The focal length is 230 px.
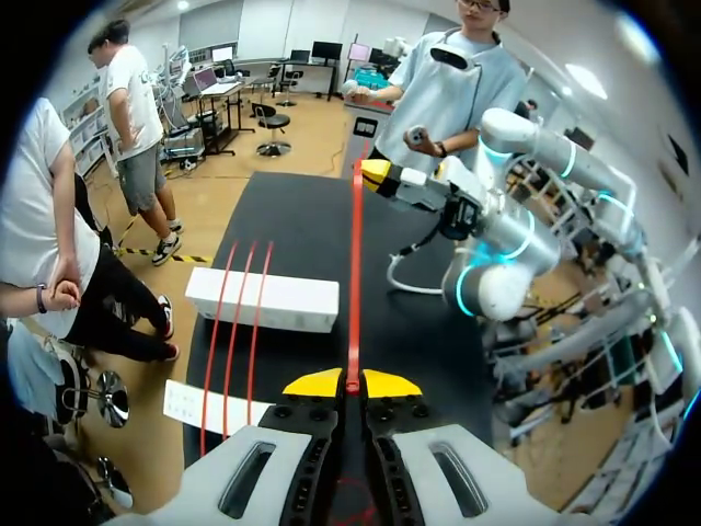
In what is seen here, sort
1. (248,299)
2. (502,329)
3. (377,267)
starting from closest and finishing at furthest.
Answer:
(248,299) < (377,267) < (502,329)

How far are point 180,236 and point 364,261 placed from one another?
5.115 ft

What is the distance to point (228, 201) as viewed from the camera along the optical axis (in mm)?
1623

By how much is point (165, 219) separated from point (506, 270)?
5.786ft

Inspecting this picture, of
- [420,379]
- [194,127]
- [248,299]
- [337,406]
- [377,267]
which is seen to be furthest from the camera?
[194,127]

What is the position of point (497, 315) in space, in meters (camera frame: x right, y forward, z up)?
(0.246, 0.344, -0.077)

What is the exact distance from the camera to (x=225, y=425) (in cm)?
23.7

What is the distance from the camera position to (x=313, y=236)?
598 mm

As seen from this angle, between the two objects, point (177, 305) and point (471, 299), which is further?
point (177, 305)

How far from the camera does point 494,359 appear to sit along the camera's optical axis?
3.361 ft

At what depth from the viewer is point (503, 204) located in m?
0.293

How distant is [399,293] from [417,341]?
127mm

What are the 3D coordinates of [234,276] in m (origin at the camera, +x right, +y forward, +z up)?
(-0.214, 0.372, -0.011)

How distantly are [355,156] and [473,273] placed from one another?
1.582 m

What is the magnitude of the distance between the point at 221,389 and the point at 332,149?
249.8 centimetres

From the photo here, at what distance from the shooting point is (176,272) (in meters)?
1.218

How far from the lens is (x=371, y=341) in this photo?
47.8 centimetres

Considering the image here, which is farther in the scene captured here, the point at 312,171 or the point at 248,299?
the point at 312,171

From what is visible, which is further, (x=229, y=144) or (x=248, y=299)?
(x=229, y=144)

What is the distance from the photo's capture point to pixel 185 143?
5.327 feet

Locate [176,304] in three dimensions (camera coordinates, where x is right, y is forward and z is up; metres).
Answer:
(-1.113, 1.120, -0.207)

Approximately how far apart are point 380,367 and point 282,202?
0.524 metres

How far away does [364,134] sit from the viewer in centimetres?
149.6
